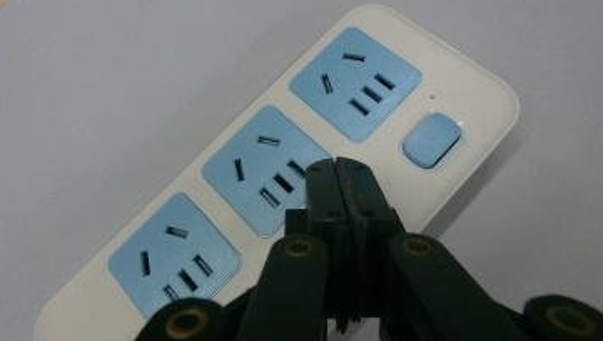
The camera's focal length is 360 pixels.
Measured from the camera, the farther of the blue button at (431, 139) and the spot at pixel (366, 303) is the blue button at (431, 139).
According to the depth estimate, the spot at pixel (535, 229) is 5.2 in from the camera.
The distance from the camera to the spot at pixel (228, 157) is 4.9 in.
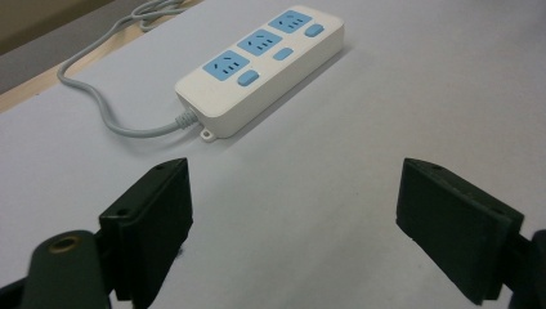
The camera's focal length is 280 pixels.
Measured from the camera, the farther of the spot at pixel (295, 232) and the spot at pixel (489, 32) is the spot at pixel (489, 32).
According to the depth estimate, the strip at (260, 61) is 10.0 in from the camera.
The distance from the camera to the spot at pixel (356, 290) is 6.2 in.
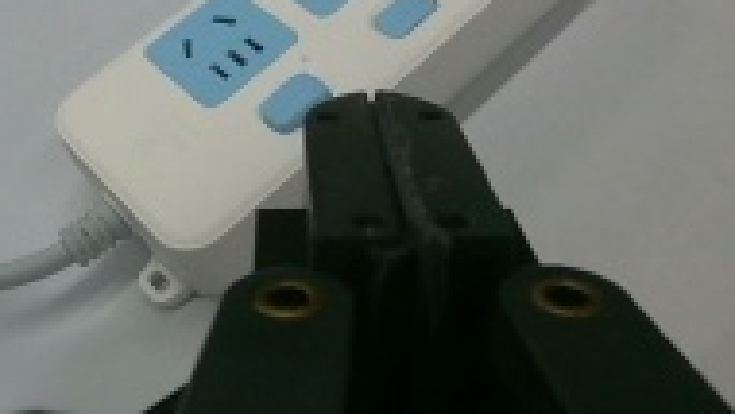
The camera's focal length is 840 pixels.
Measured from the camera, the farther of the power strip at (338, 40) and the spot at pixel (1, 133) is the spot at pixel (1, 133).
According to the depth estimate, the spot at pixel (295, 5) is 9.5 in from the camera.
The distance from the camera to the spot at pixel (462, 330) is 3.3 in.
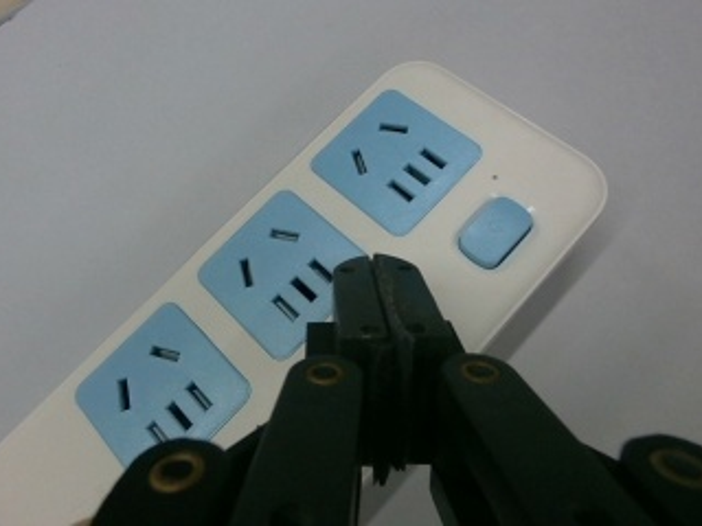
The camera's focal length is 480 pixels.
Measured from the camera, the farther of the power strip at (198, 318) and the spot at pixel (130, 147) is the spot at pixel (130, 147).
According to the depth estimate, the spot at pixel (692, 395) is 5.1 in from the camera.
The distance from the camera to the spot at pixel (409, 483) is 5.0 in.
